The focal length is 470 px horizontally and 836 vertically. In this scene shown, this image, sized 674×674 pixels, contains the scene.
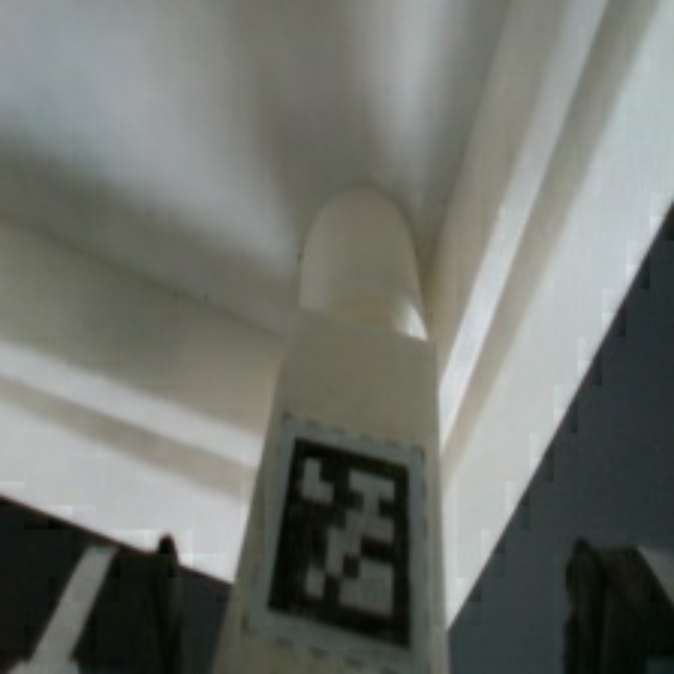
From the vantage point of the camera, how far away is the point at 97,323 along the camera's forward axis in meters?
0.126

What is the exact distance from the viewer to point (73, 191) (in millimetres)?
129

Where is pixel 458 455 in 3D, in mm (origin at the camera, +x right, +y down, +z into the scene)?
(32, 19, 131)

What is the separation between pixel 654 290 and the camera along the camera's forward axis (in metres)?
0.151

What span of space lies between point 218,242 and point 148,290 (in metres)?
0.021

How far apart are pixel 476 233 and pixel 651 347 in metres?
0.083

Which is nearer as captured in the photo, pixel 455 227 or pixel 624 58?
pixel 624 58

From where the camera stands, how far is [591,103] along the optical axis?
99mm

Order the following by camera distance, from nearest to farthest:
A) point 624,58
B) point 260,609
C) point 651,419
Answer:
point 260,609, point 624,58, point 651,419

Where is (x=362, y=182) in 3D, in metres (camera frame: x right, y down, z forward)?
(0.006, -0.023, 0.131)

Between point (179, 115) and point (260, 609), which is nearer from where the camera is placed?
point (260, 609)

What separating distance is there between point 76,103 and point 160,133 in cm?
2.1

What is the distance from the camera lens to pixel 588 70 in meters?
0.098

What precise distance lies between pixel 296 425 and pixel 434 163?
0.212 ft

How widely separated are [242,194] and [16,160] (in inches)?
2.31

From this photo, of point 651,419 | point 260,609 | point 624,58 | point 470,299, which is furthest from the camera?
point 651,419

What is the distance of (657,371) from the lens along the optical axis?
0.163 meters

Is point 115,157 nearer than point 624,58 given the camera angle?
No

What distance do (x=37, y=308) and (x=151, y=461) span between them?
0.036 meters

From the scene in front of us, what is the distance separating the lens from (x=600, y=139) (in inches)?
3.92

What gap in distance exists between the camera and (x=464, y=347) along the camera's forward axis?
0.122 meters

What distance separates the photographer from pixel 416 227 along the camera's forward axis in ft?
0.446

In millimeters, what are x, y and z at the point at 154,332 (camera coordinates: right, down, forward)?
(-51, 0, 131)
